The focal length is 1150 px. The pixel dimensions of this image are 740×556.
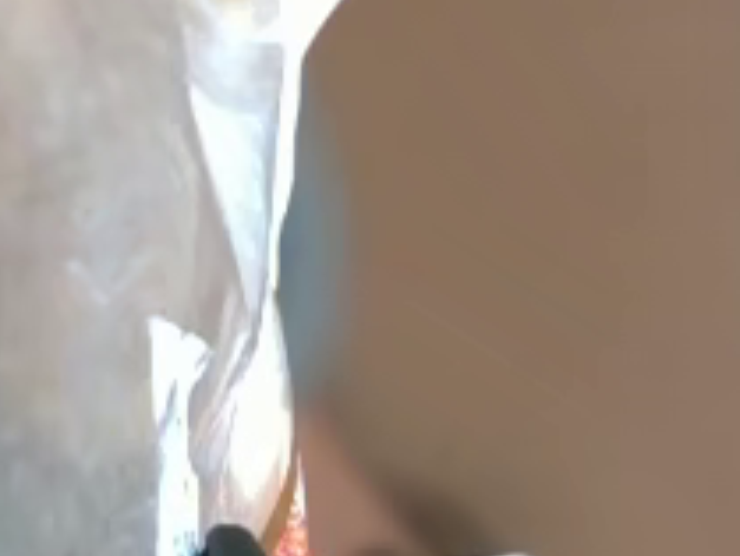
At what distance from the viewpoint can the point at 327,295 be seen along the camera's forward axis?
25.88 inches

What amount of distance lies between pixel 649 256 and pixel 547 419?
0.411ft

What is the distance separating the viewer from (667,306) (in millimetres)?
587

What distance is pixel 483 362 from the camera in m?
0.647

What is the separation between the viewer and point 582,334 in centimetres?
61.3

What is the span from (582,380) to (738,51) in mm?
204

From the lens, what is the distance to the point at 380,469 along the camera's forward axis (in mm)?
718

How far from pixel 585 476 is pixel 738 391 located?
0.350 feet

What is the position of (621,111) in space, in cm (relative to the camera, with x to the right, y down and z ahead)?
(10.9, -7.5, 53.1)

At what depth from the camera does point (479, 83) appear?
54.7cm

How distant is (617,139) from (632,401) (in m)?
0.154

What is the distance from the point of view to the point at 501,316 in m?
0.625

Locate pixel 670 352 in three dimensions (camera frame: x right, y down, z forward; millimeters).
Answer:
(144, 35, 602)

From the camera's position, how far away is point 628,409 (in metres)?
0.632

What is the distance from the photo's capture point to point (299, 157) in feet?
1.992

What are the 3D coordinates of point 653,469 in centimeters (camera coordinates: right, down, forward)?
(14.5, 9.9, 65.0)

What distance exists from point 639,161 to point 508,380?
0.158m

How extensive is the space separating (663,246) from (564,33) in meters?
0.115
